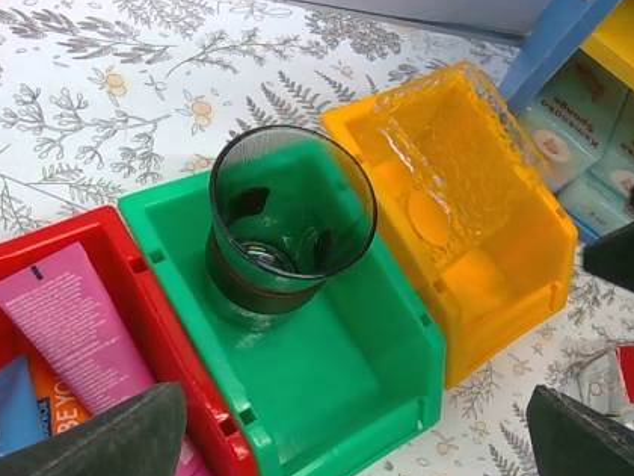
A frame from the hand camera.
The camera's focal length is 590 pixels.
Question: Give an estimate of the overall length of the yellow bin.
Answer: 7.0 inches.

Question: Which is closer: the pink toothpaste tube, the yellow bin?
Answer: The pink toothpaste tube.

